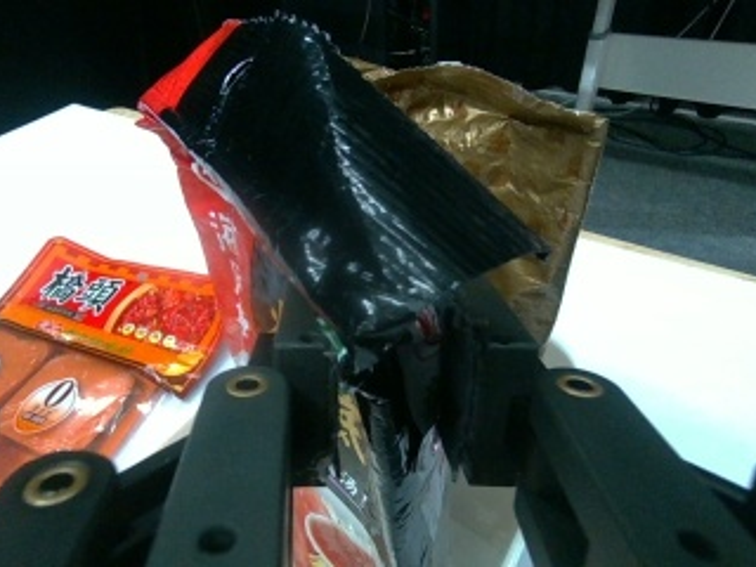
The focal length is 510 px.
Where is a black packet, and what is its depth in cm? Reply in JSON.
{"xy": [365, 201], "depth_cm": 8.0}
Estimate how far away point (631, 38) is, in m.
1.329
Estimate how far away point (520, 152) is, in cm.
14.8
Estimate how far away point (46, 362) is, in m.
0.309
